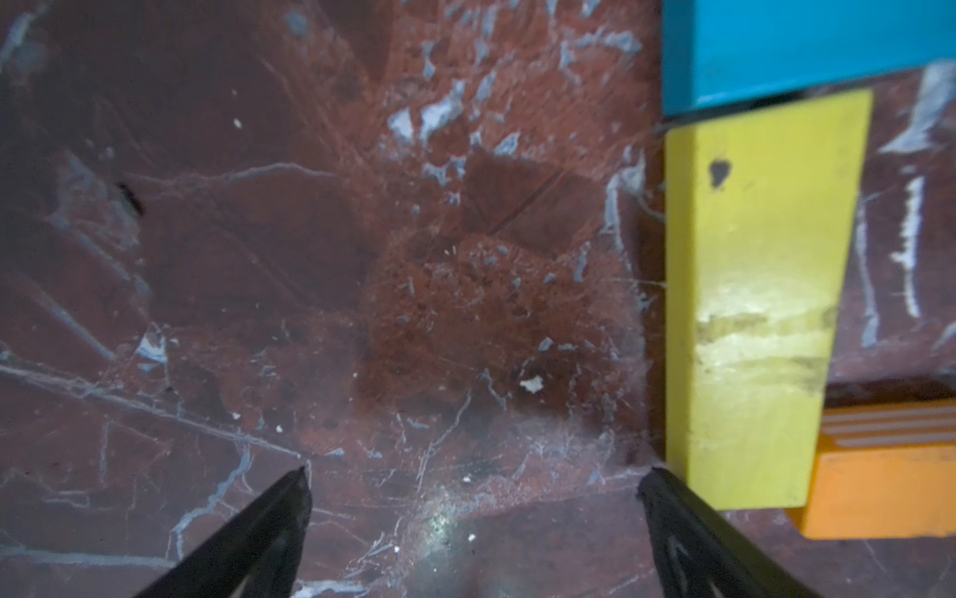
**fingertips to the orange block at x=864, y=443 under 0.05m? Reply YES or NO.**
NO

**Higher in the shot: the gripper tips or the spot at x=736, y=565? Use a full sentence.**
The gripper tips are higher in the shot.

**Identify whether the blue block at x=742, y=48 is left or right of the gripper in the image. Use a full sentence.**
Relative to the end effector, the blue block at x=742, y=48 falls on the right.

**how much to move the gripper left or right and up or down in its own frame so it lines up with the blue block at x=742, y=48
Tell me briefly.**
It's 0.045m to the right and 0.098m up.

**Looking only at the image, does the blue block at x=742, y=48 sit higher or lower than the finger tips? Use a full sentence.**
The blue block at x=742, y=48 is higher in the image.

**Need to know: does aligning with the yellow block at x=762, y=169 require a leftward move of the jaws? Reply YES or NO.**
NO

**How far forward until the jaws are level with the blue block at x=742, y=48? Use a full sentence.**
The remaining forward travel before the fingers are even with the blue block at x=742, y=48 is 0.006m.

